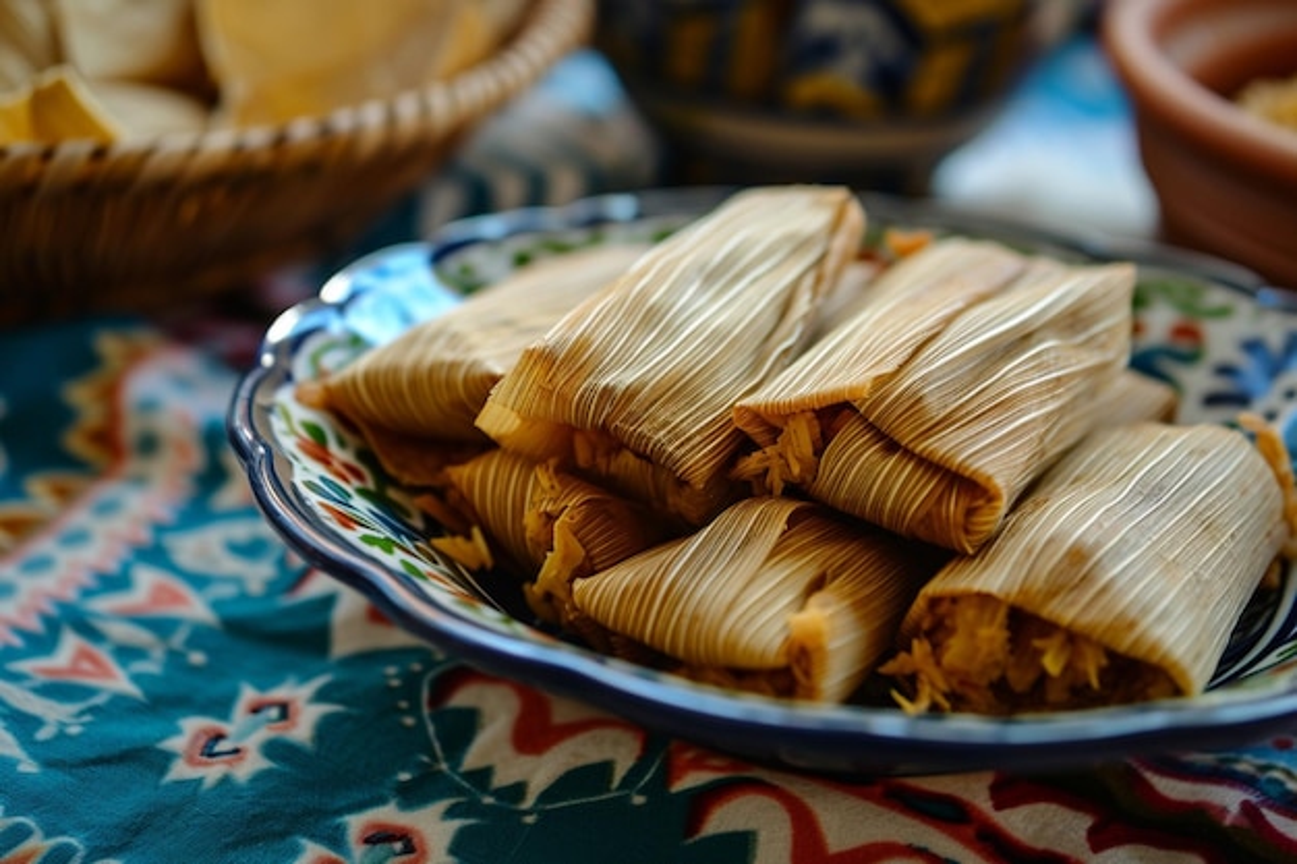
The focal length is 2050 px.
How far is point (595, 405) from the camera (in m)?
0.505
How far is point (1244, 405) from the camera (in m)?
0.600
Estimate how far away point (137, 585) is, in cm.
59.8
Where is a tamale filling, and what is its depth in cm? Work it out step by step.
Location: (1012, 664)
Opposite edges: (881, 666), (1173, 682)
Span in the image = √((1173 − 881)² + (682 − 666)²) = 292 px
Actual span ≈ 6.8 cm
Distance from the camera = focal length × actual span / span in the image = 2050 × 6.8 / 292 = 47.7 cm
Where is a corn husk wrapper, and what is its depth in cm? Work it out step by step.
Location: (1103, 577)
Opposite edges: (904, 697), (1285, 456)
Span in the image = √((1285 − 904)² + (697 − 456)²) = 451 px
Actual span ≈ 10.5 cm
Distance from the camera = focal length × actual span / span in the image = 2050 × 10.5 / 451 = 47.7 cm
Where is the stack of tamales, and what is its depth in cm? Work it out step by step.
Location: (833, 461)
Opposite edges: (336, 378), (1281, 543)
Span in the image = √((1281 − 336)² + (543 − 378)²) = 959 px
Actual span ≈ 23.8 cm
Distance from the camera = focal length × actual span / span in the image = 2050 × 23.8 / 959 = 50.9 cm
